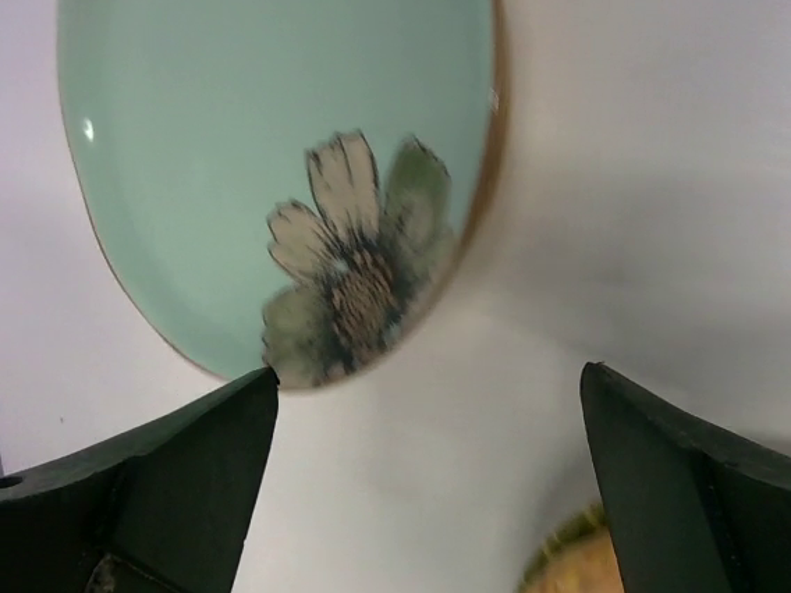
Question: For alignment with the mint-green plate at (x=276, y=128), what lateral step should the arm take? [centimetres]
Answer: 5.6 cm to the left

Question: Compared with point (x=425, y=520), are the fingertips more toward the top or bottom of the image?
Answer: top

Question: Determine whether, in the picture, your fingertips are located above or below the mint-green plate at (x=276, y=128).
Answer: below

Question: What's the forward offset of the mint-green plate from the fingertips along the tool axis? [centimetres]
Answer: approximately 9.5 cm

